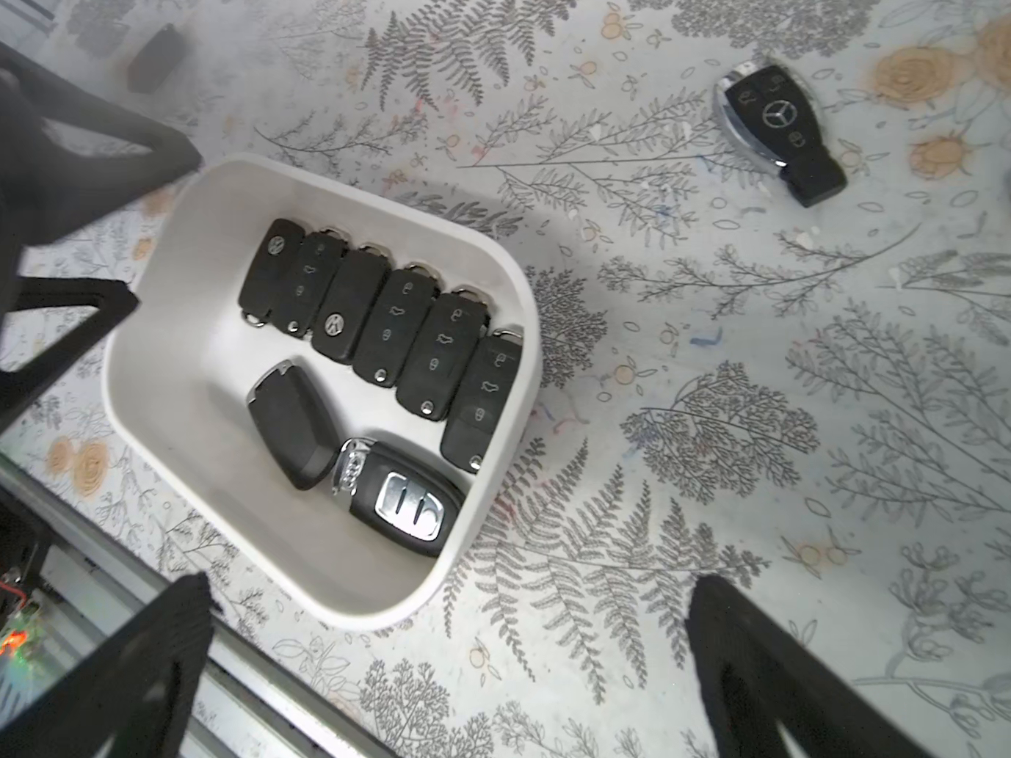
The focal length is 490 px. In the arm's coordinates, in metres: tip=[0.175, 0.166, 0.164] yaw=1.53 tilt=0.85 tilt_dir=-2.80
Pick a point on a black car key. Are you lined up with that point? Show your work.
Black car key: at (453, 326)
Spot straight below the gripper: (579, 541)
Offset right in the picture ≈ -0.055 m
Offset up in the picture ≈ 0.097 m
Picture right, in the arm's axes = (cos(yaw), sin(yaw)) = (cos(1.53), sin(1.53)) = (0.041, 0.999)
Picture up, in the arm's axes = (-sin(yaw), cos(yaw)) = (-0.999, 0.041)
Move = offset right · picture right + offset up · picture up = -0.055 · (0.041, 0.999) + 0.097 · (-0.999, 0.041) = (-0.099, -0.051) m
New position = tip + move = (0.175, 0.166) + (-0.099, -0.051) = (0.076, 0.115) m
Length of the move = √((-0.099)² + (-0.051)²) = 0.111 m
Lined up (within 0.02 m)? 0.111 ≥ 0.02, so no
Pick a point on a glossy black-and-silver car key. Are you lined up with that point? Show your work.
Glossy black-and-silver car key: at (282, 240)
Spot straight below the gripper: (579, 541)
Offset right in the picture ≈ -0.175 m
Offset up in the picture ≈ 0.165 m
Picture right, in the arm's axes = (cos(yaw), sin(yaw)) = (cos(1.53), sin(1.53)) = (0.041, 0.999)
Picture up, in the arm's axes = (-sin(yaw), cos(yaw)) = (-0.999, 0.041)
Move = offset right · picture right + offset up · picture up = -0.175 · (0.041, 0.999) + 0.165 · (-0.999, 0.041) = (-0.172, -0.168) m
New position = tip + move = (0.175, 0.166) + (-0.172, -0.168) = (0.003, -0.002) m
Length of the move = √((-0.172)² + (-0.168)²) = 0.240 m
Lined up (within 0.02 m)? 0.240 ≥ 0.02, so no
